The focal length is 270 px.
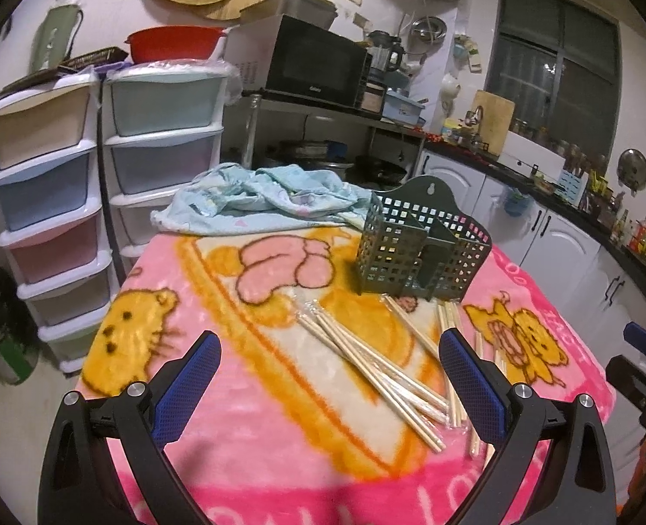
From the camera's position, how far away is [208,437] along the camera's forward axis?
163 millimetres

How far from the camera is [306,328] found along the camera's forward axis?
11.26 inches

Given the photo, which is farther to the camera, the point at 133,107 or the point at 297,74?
the point at 297,74

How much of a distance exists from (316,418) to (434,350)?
0.158 metres

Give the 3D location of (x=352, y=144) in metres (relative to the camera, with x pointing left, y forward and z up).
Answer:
(-0.183, 1.550, 0.741)

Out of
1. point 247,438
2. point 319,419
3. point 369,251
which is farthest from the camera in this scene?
point 369,251

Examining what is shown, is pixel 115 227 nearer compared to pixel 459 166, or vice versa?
pixel 115 227

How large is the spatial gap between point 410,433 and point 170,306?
0.282 meters

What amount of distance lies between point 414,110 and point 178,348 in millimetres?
1568

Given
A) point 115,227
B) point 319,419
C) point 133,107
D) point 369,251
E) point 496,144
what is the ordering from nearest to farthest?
point 319,419, point 369,251, point 133,107, point 115,227, point 496,144

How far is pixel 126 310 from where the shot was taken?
24.1 centimetres

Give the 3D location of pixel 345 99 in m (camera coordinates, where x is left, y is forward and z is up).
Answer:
(-0.082, 0.838, 0.593)

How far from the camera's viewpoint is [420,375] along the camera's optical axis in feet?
0.836

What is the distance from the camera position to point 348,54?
719mm

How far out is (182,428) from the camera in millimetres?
68

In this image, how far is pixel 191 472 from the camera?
0.133 metres

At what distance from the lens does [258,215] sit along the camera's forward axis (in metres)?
0.478

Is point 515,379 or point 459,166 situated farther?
point 459,166

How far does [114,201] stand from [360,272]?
64.4 centimetres

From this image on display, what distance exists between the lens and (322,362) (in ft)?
0.829

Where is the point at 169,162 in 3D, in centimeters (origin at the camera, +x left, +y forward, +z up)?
(41.3, 59.4, 26.8)

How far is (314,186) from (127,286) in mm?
407

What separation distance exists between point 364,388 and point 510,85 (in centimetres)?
242.6
